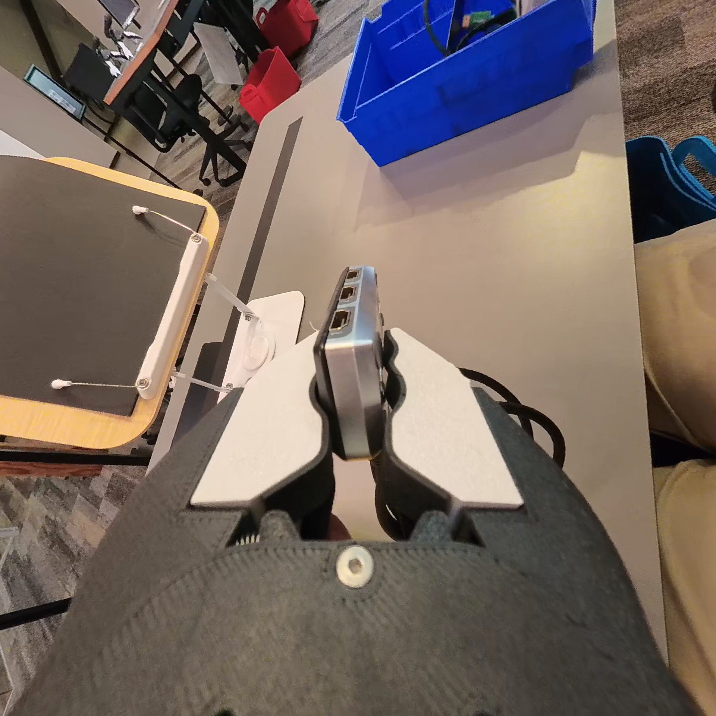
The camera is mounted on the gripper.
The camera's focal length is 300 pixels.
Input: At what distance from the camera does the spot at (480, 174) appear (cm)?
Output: Approx. 39.0 cm
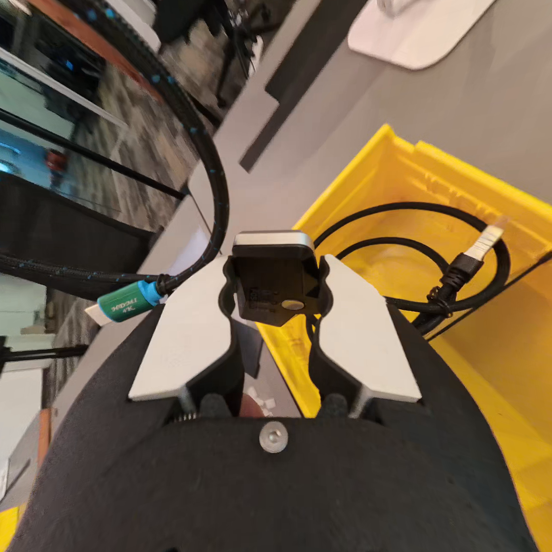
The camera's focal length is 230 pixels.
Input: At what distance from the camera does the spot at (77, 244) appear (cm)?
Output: Approx. 86.4 cm
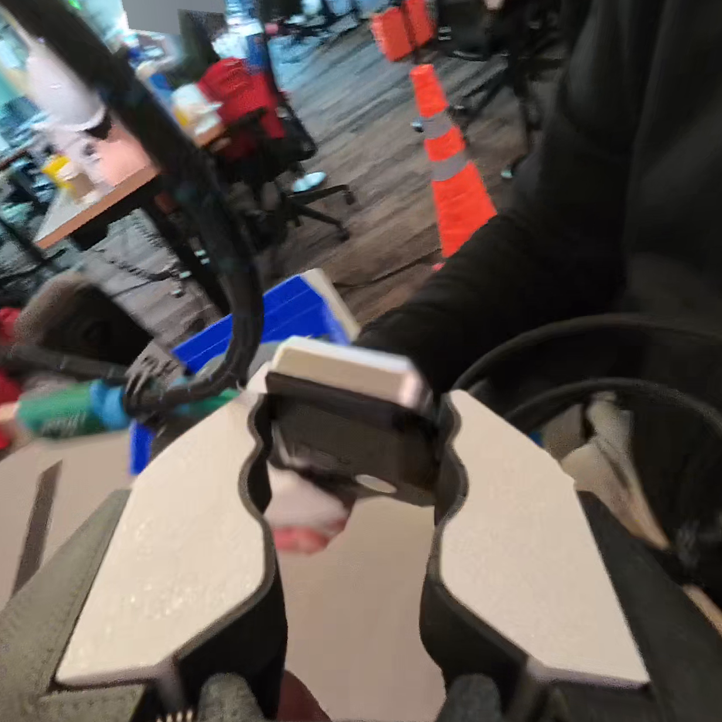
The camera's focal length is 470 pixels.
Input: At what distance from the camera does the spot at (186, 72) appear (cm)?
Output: Approx. 228.4 cm
